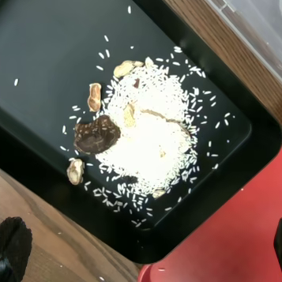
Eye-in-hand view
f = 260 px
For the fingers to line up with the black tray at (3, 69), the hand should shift 13.3 centimeters to the left.
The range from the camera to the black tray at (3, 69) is 22.7 centimeters.
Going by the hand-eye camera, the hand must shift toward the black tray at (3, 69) up.
